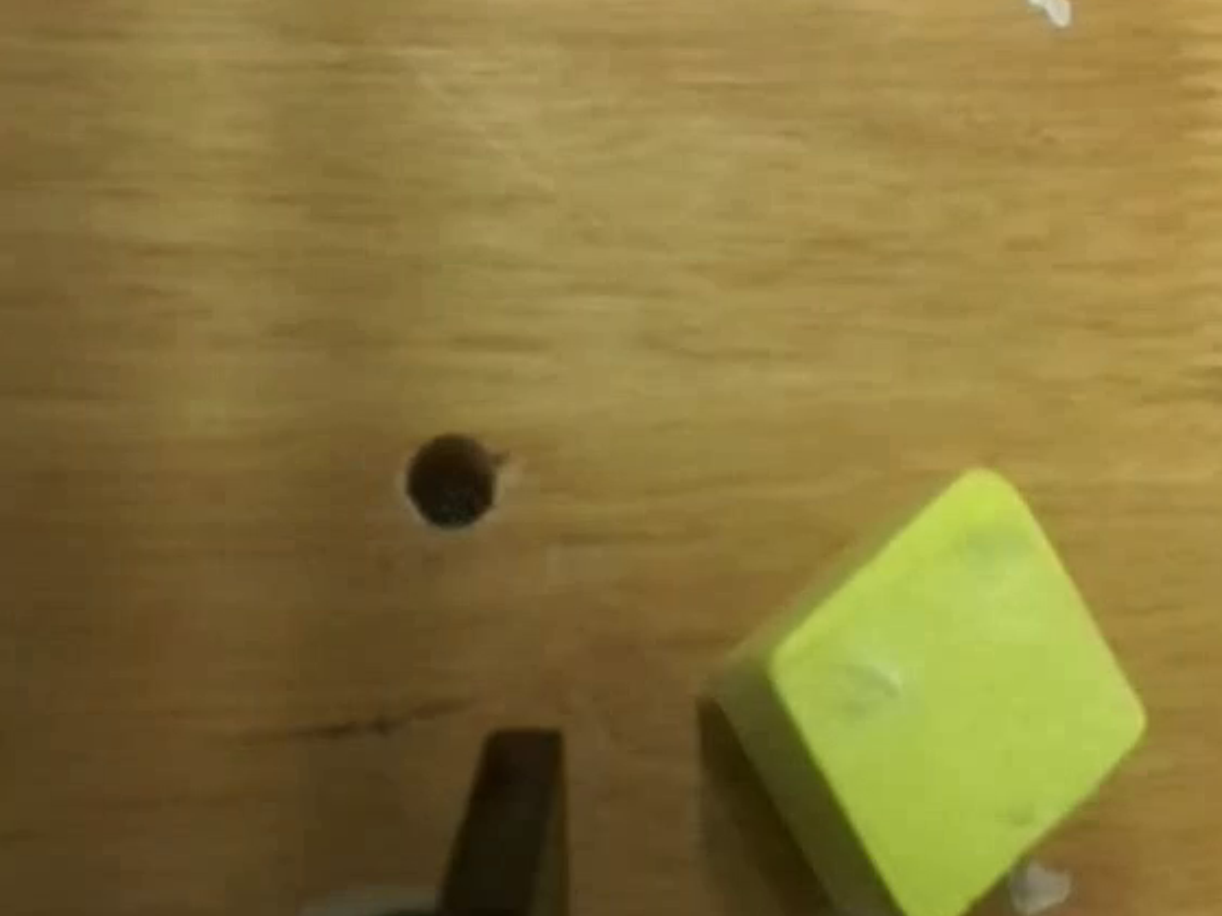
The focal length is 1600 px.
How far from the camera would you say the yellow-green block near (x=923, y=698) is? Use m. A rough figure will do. Its depth is about 0.15 m.
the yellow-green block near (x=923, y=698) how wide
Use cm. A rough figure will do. 4 cm or so.
